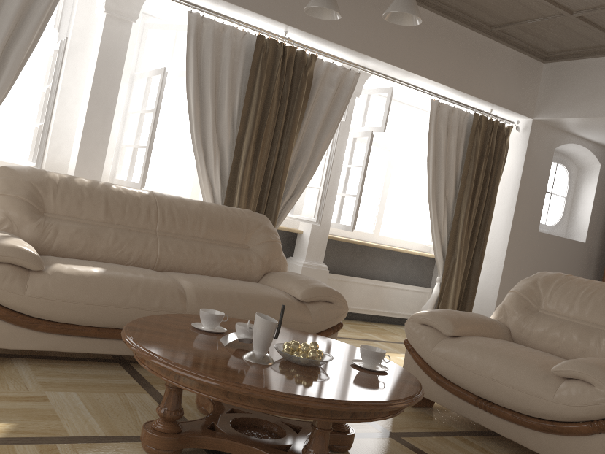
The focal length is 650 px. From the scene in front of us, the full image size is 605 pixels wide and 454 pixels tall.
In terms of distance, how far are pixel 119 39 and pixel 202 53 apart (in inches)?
24.3

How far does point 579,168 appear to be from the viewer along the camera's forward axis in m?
7.24

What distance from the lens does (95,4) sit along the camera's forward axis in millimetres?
4876

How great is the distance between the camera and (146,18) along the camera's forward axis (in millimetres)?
5208

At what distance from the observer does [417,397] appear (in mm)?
2296

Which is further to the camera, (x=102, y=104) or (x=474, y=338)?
(x=102, y=104)

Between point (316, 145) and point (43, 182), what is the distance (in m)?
2.40

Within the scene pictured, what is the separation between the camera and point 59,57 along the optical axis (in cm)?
426

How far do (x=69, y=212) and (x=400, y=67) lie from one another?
3.08 meters

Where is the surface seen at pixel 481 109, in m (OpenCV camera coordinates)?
(1.68, -1.10, 6.12)

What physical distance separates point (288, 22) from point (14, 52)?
1.93 meters

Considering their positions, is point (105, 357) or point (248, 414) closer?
point (248, 414)

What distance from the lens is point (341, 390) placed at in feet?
7.01

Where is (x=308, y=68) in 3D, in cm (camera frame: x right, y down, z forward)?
(4, -123, 503)

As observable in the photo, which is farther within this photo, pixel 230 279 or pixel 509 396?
pixel 230 279

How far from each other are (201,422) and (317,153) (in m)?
3.16

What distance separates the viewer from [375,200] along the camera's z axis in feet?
22.4

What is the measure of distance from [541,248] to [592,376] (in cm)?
406

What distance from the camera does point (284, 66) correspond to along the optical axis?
493cm

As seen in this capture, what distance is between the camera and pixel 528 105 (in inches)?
249

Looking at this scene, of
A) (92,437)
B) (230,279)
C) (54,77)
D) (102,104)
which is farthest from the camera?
(102,104)

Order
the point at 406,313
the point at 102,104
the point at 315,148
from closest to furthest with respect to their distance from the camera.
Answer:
the point at 102,104 → the point at 315,148 → the point at 406,313

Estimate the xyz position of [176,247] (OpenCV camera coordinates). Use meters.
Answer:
(-0.74, 0.12, 3.79)
